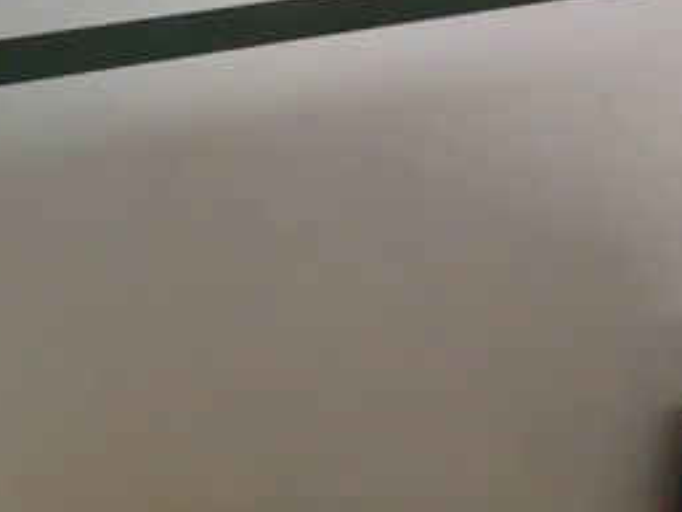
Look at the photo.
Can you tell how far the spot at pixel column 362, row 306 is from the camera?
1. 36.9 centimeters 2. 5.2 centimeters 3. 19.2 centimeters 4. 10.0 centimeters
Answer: 4.
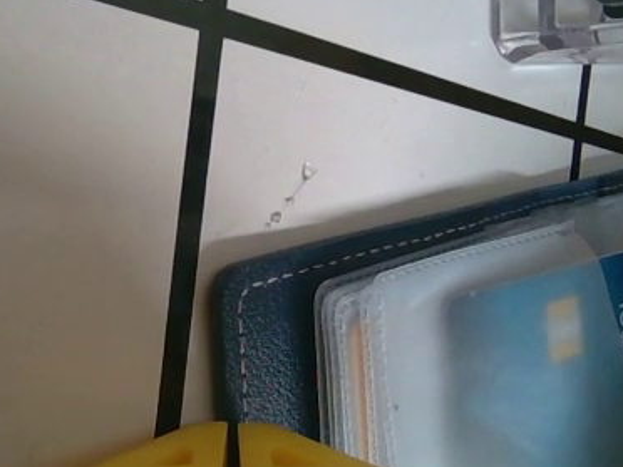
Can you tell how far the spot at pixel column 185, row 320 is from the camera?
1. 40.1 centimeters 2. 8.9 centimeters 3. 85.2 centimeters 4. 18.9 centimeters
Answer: 2.
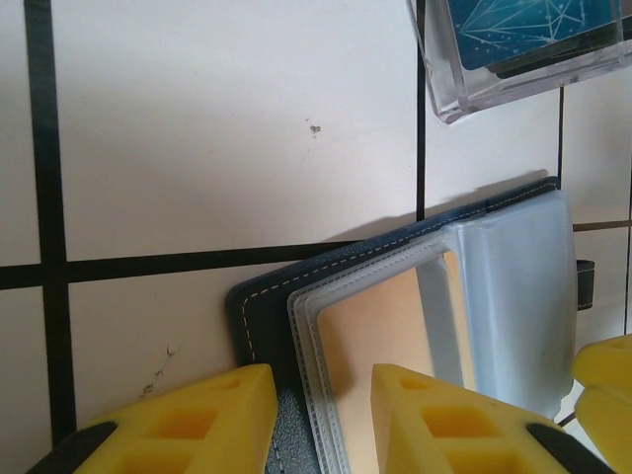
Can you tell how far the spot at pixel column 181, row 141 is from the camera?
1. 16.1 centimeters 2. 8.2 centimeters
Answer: 2.
